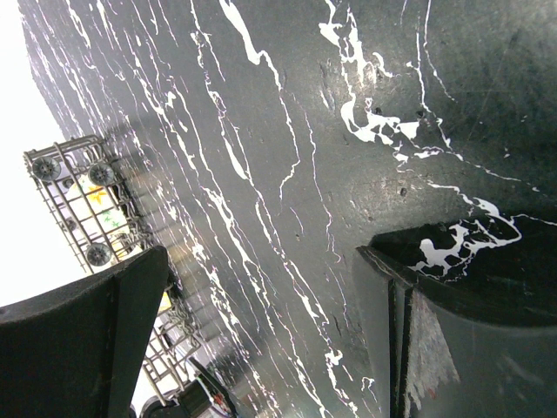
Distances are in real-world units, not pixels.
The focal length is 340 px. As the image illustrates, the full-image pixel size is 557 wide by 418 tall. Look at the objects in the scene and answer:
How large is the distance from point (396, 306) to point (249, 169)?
0.120 m

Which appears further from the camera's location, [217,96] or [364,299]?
[217,96]

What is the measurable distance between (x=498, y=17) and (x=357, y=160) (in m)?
0.062

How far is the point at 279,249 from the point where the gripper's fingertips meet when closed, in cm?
6.3

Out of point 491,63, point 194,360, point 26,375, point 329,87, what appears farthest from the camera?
point 194,360

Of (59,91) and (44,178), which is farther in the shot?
(59,91)

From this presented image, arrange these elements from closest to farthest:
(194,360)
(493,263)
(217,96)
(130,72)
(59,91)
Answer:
(493,263), (217,96), (130,72), (59,91), (194,360)

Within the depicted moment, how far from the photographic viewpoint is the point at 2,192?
759 mm

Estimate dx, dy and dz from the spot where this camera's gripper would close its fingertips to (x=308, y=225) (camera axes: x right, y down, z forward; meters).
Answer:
(0.023, -0.010, 0.026)

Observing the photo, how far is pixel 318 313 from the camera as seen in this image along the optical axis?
20.8 cm

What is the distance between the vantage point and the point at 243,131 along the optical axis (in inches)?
7.28

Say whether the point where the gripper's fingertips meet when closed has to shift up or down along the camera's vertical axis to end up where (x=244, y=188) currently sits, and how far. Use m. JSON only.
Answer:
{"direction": "up", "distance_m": 0.031}

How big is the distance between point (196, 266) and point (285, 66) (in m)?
0.287

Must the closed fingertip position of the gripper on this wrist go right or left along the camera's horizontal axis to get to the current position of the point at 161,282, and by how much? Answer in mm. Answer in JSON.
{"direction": "left", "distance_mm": 40}

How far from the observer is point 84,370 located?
82 millimetres

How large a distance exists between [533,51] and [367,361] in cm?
16.4

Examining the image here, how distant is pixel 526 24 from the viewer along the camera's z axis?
75mm

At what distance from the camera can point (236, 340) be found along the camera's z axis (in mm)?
388

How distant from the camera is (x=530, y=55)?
0.077 meters

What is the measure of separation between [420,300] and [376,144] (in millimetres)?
58

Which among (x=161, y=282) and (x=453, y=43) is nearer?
(x=453, y=43)

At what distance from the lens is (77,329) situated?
0.079 meters

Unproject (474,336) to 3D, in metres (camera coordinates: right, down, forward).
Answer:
(0.037, 0.023, 0.064)

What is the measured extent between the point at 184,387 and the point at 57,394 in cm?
68.1

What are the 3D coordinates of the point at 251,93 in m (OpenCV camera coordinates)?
(-0.013, -0.057, 0.165)

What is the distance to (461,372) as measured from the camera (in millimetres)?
68

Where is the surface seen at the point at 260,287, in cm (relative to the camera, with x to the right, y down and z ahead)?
(-1.4, 5.8, 26.2)
